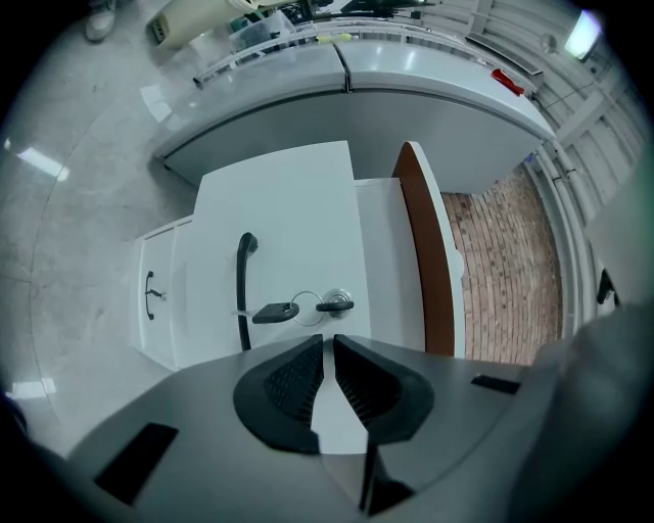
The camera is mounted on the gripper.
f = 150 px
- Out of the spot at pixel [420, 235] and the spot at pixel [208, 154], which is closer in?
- Of the spot at pixel [420, 235] and the spot at pixel [208, 154], the camera is closer to the spot at pixel [420, 235].
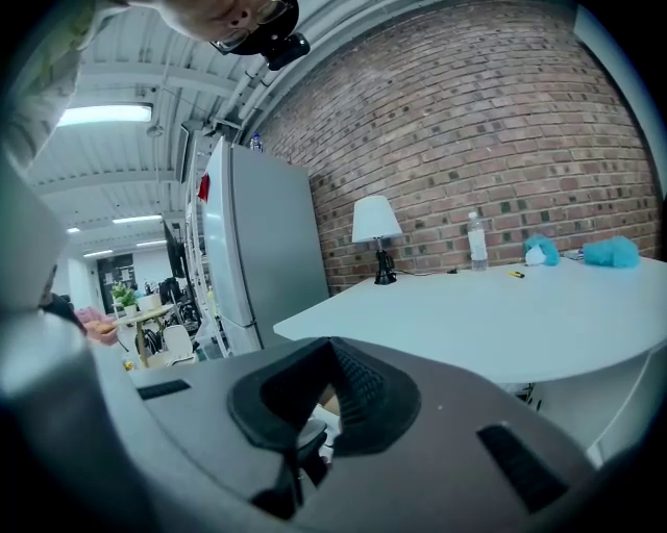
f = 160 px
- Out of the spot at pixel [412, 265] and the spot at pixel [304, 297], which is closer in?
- Of the spot at pixel [412, 265] and the spot at pixel [304, 297], the camera is closer to the spot at pixel [412, 265].
